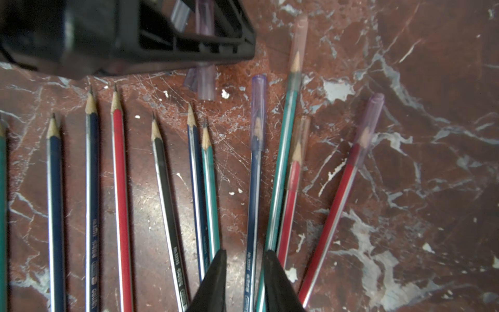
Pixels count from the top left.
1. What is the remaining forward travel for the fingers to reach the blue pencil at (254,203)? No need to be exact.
3 cm.
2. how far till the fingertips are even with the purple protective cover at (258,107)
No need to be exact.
6 cm.
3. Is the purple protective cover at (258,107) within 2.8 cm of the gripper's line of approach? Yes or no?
No.
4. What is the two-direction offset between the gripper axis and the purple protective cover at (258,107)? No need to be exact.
Right 1 cm and up 6 cm.
